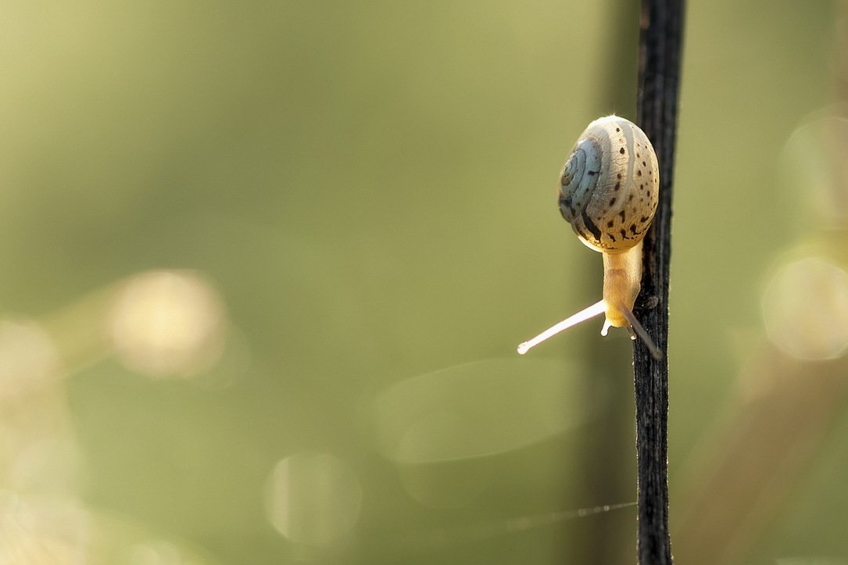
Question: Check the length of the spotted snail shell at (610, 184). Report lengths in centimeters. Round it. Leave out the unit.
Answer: 1

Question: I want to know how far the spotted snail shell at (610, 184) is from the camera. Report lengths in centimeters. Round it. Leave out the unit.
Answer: 10

